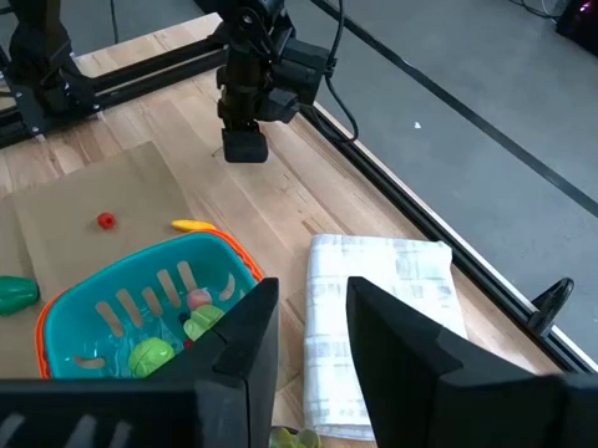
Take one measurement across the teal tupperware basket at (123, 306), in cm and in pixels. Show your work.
True size ≈ 24.4 cm
Opposite edges: (38, 362), (248, 257)
Apparent size = √((248 − 38)² + (362 − 257)²) = 235 px
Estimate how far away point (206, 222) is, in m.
0.62
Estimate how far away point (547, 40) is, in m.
2.62
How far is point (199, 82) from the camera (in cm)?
80.9
